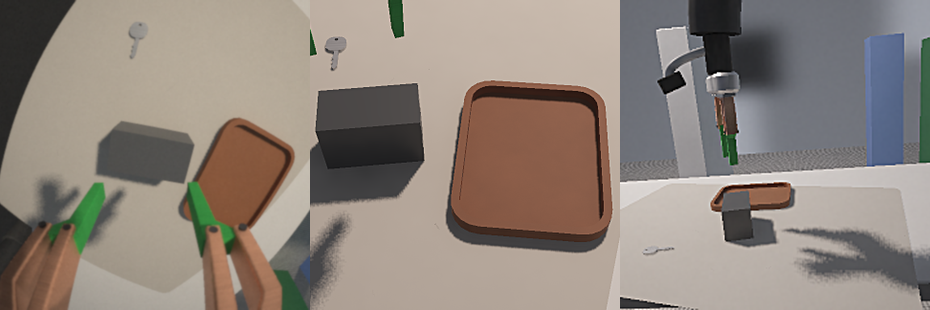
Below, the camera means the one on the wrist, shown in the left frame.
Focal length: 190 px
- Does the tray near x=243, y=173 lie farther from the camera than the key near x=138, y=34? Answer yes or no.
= Yes.
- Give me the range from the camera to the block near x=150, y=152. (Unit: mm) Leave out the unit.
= 204
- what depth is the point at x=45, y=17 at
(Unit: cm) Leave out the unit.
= 50.7
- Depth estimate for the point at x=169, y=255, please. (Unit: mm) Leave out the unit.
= 326
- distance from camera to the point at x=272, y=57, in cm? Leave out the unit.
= 21.0
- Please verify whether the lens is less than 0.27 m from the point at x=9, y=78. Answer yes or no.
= No.
